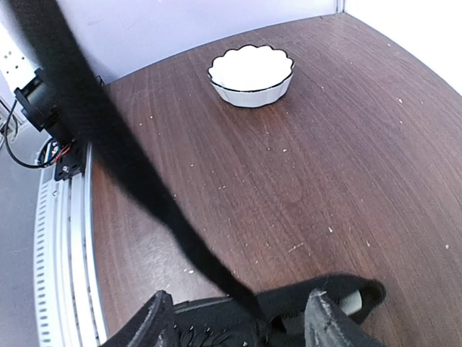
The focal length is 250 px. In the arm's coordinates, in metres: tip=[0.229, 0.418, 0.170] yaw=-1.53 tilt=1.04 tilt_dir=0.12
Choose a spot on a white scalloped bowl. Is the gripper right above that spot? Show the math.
White scalloped bowl: pixel (250, 76)
Where the gripper would land: (257, 313)
Offset right in the image ≈ 0.010 m, ignoring height (the point only appears left of the landing spot because of the viewpoint)
Offset up in the image ≈ 0.361 m
Image right, in the arm's axes = (cos(yaw), sin(yaw)) = (cos(-1.53), sin(-1.53)) = (0.041, -0.999)
Image up, in the arm's axes = (-sin(yaw), cos(yaw)) = (0.999, 0.041)
Move = offset right · image right + offset up · image up = 0.010 · (0.041, -0.999) + 0.361 · (0.999, 0.041) = (0.361, 0.005) m
New position = tip + move = (0.229, 0.418) + (0.361, 0.005) = (0.590, 0.423) m
Length of the move = √(0.361² + 0.005²) = 0.361 m
Lined up (within 0.02 m)? 0.361 ≥ 0.02, so no
